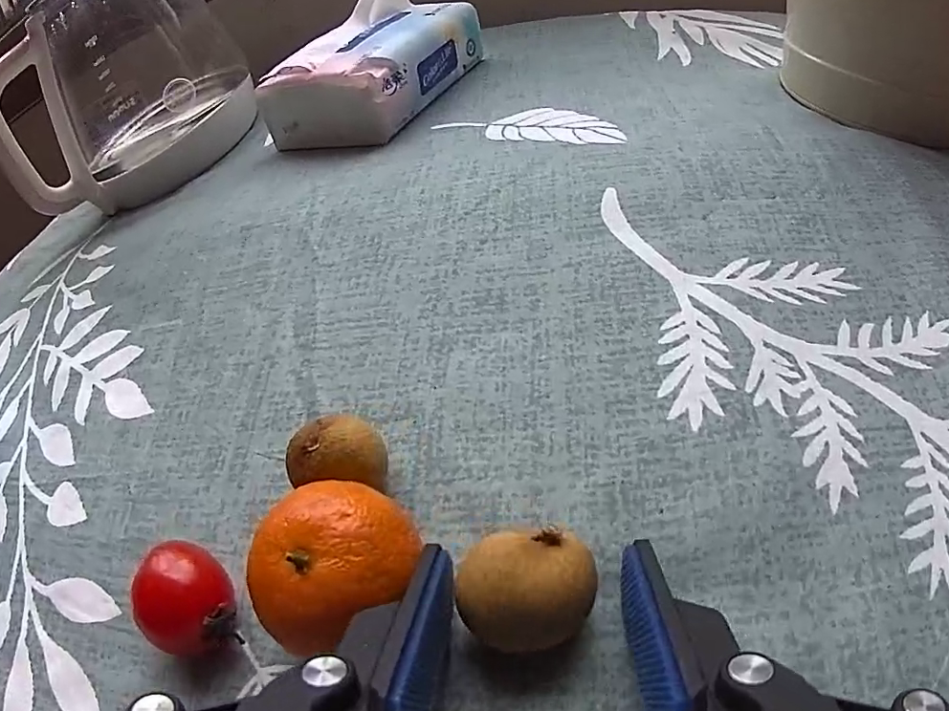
Prompt: What would you say the width of the brown fruit at (523, 587) is (inches)?
Response: Approximately 1 in

Prompt: How far from the camera would you say the brown fruit at (523, 587) is (inches)?
Response: Approximately 4 in

Prompt: Depth reading at the red tomato at (184, 595) (inches)?
Response: Approximately 5 in

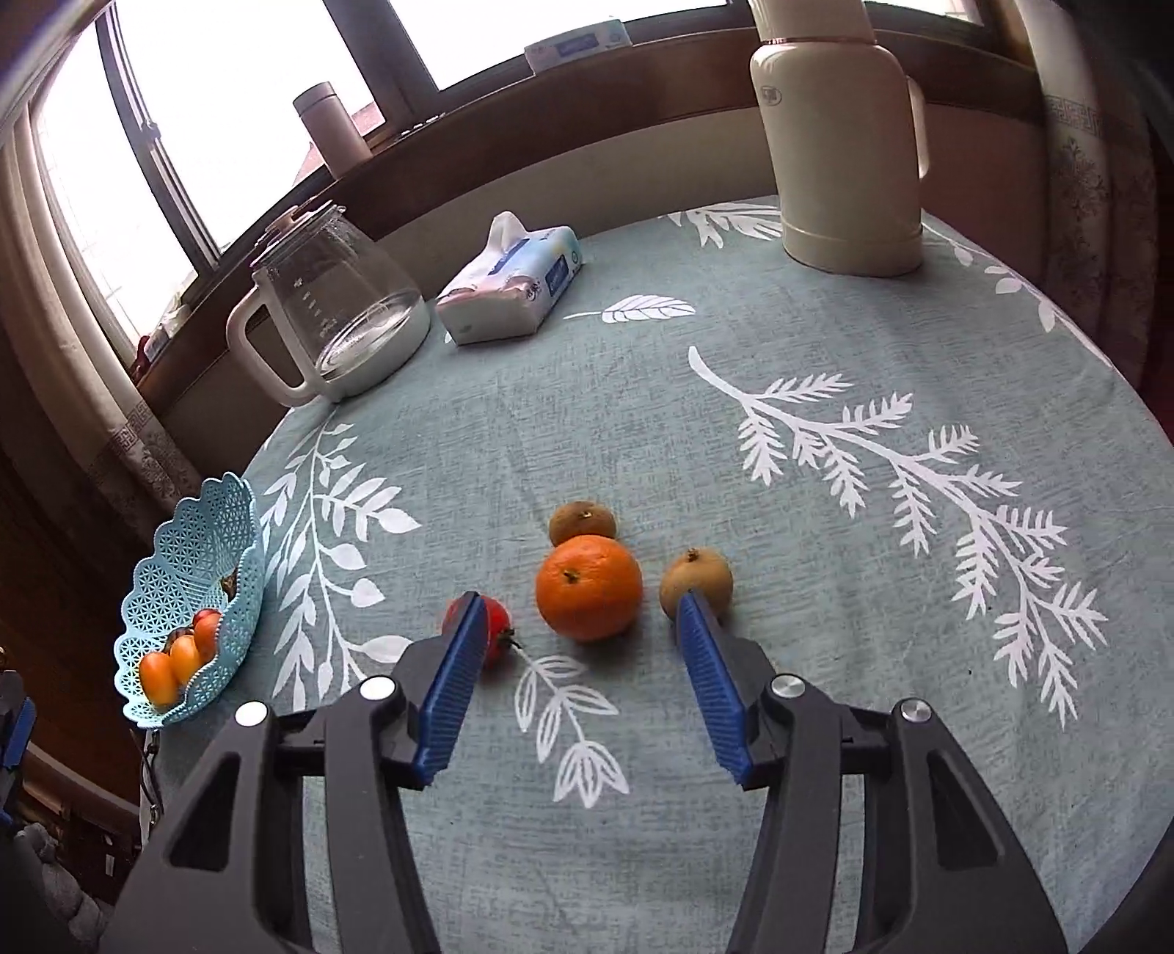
Prompt: How far from the camera would you say the tissue pack at (511, 286) is (inches)?
Response: Approximately 13 in

Prompt: Depth reading at the brown fruit at (698, 568) (inches)?
Response: Approximately 6 in

